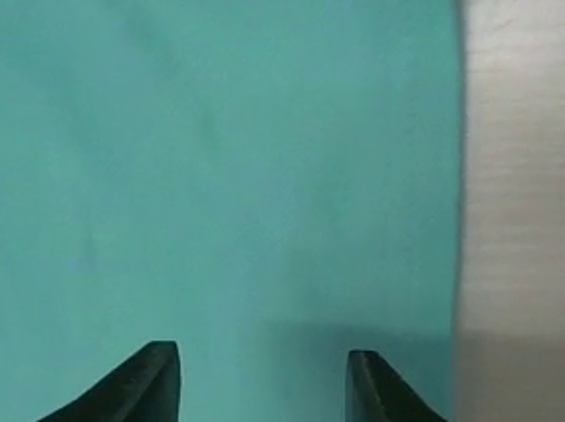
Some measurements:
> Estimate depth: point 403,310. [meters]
0.183 m
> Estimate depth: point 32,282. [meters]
0.223 m
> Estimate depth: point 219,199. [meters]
0.195 m
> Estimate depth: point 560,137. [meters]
0.164 m
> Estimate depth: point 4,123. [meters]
0.215 m
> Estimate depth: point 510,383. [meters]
0.177 m
